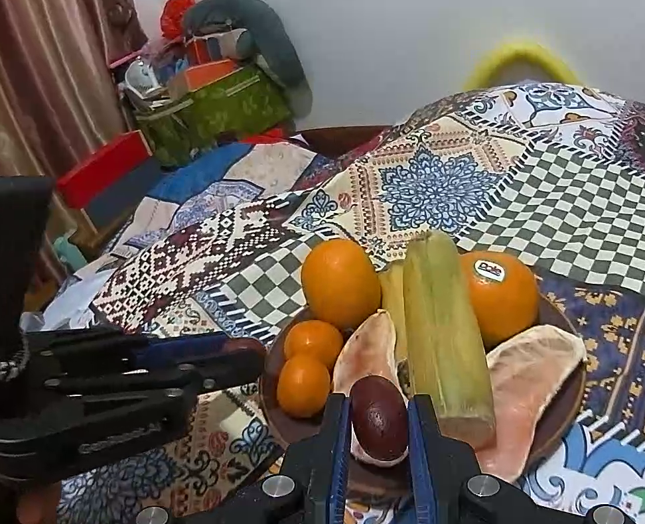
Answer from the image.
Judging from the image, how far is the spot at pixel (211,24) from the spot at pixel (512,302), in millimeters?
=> They're about 1685 millimeters apart.
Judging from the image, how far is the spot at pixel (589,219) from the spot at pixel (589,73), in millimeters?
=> They're about 1040 millimeters apart.
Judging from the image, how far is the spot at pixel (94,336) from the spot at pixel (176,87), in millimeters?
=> They're about 1498 millimeters apart.
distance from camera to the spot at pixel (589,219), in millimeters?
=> Depth: 310 millimeters.
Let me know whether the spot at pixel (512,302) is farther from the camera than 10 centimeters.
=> Yes.
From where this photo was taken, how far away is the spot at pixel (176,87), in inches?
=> 56.3 inches or so.
